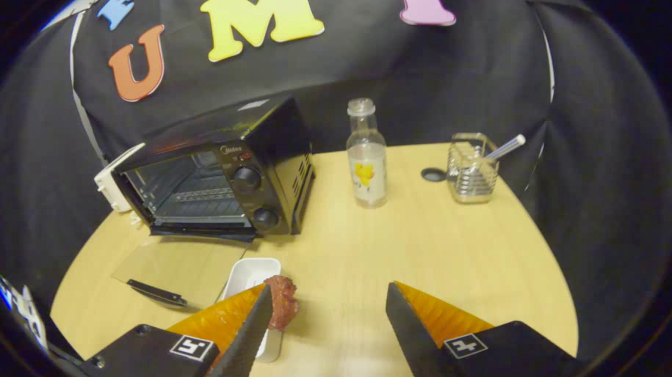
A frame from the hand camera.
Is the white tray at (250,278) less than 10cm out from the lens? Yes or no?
No
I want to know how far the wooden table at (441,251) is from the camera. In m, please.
0.296m
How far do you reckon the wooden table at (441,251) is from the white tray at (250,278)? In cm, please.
26.3cm
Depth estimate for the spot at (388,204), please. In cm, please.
40.5cm
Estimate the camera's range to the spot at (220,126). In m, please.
0.318m
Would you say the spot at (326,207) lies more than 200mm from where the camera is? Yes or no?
Yes
